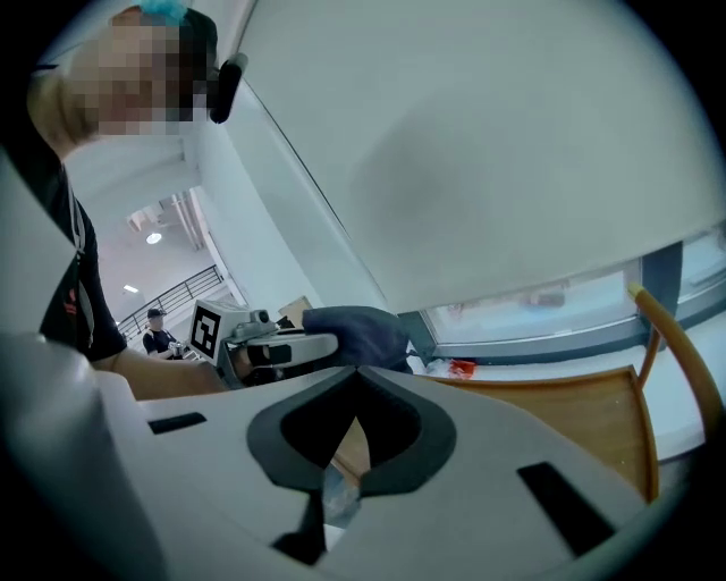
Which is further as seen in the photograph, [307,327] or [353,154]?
[353,154]

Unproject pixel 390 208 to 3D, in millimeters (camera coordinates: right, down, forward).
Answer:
(86, -224, 470)

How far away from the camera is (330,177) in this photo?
1.810ft

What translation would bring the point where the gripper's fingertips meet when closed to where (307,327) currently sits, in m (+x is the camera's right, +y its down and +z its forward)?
(-0.053, -0.005, 0.081)

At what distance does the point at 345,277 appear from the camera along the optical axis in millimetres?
624

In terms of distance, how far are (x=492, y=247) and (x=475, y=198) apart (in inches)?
4.78

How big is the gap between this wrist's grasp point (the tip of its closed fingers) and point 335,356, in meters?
0.079

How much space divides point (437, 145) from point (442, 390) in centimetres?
46.0

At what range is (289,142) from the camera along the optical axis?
1.906 feet

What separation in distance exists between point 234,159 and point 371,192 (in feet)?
1.970

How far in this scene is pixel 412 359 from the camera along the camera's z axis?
28.13 inches

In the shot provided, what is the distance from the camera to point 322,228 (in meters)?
0.615

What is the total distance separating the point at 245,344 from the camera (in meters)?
0.167

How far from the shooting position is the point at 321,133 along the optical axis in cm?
47.3

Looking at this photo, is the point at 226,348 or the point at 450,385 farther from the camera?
the point at 450,385

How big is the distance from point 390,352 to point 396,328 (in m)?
0.028

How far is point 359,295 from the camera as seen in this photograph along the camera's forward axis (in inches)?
25.28

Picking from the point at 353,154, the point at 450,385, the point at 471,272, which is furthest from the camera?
the point at 353,154

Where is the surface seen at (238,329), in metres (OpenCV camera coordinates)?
(-0.145, 0.053, 0.174)

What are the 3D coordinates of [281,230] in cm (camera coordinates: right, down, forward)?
(-26.0, -17.9, 52.0)

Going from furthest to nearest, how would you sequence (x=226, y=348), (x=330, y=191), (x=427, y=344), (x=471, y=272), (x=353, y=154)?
(x=427, y=344) > (x=330, y=191) > (x=353, y=154) > (x=471, y=272) > (x=226, y=348)

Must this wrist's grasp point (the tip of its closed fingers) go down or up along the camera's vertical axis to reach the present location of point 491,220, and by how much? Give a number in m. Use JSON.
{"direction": "up", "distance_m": 0.197}

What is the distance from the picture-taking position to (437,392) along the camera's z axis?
0.069 m

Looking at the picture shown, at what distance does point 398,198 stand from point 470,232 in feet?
0.688

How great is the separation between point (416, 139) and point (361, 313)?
1.402ft

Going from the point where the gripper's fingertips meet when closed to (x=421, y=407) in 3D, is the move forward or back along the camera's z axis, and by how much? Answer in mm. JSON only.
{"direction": "back", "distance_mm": 47}
